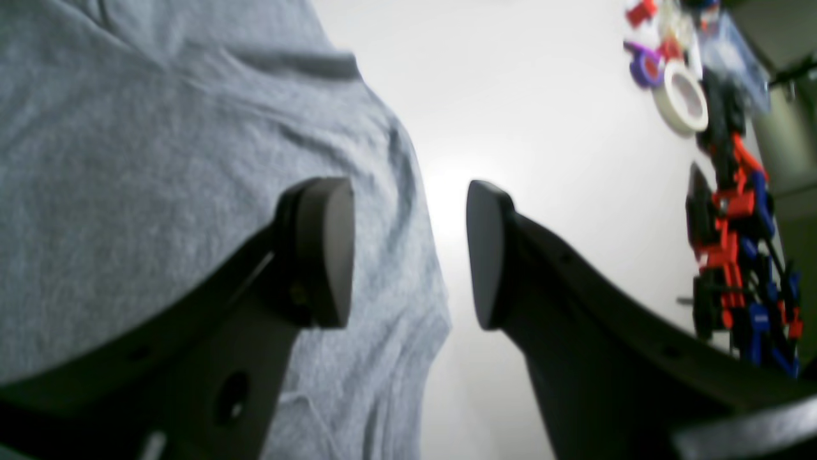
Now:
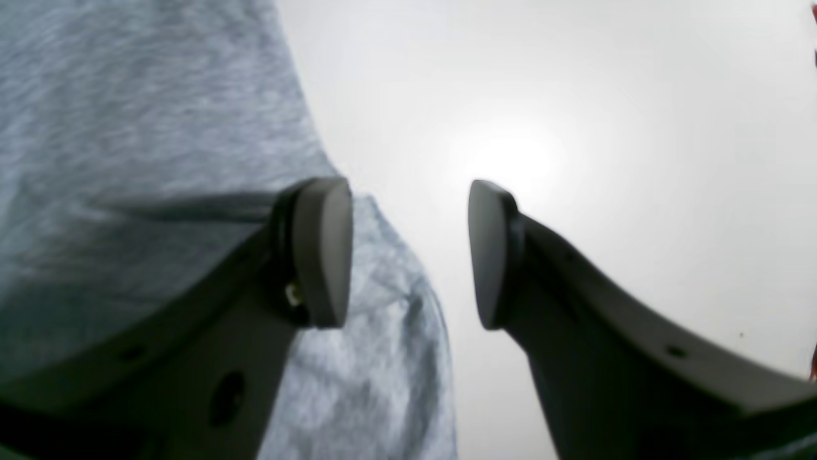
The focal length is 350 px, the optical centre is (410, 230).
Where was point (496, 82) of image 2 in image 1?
[423, 37]
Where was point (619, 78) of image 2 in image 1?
[491, 46]
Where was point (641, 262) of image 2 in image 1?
[528, 143]
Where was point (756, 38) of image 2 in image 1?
[567, 40]
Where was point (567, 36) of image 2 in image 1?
[457, 23]
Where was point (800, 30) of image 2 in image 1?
[594, 40]
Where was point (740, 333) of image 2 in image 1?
[608, 200]
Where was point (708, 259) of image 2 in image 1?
[571, 150]
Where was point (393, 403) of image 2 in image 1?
[389, 192]
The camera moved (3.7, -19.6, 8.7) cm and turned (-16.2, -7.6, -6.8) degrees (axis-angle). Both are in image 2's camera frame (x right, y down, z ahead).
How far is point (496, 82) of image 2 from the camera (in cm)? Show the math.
In image 1: (423, 37)
Lens distortion: small
Corrected for the turn = (423, 37) rotated by (16.2, 7.6, 6.8) degrees = (515, -120)
Parallax in y = -120 - 82 = -202 px
Pixels from centre = -120 - 230 = -350 px
Depth = (focal length · move down - pixels from centre · move ahead) / parallax = (350 · (-19.6) - (-350) · 8.7) / (-202) = (-6860 - (-3045)) / (-202) = -3815 / (-202) = 18.9 cm
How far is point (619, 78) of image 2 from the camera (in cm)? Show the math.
In image 1: (491, 46)
Lens distortion: small
Corrected for the turn = (491, 46) rotated by (16.2, 7.6, 6.8) degrees = (602, -104)
Parallax in y = -104 - 78 = -182 px
Pixels from centre = -104 - 230 = -334 px
Depth = (focal length · move down - pixels from centre · move ahead) / parallax = (350 · (-19.6) - (-334) · 8.7) / (-182) = (-6860 - (-2905.8)) / (-182) = -3954.2 / (-182) = 21.7 cm
